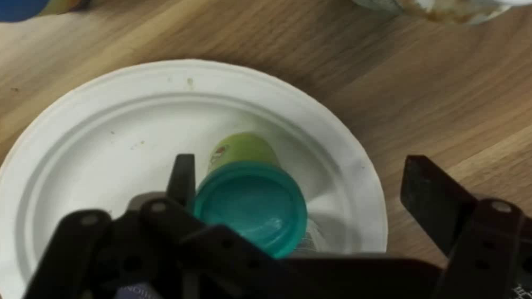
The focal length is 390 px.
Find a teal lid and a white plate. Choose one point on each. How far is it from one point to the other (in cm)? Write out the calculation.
Teal lid: pixel (249, 200), depth ≈ 15.6 cm
White plate: pixel (90, 157), depth ≈ 21.2 cm
Difference in the image plane ≈ 8.5 cm
Depth difference = 21.2 − 15.6 = 5.6 cm
Distance = √(difference in the image plane² + depth difference²) = √(8.5² + 5.6²) = 10.2 cm
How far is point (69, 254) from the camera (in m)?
0.094
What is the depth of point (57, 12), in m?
0.164
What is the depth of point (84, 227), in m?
0.103
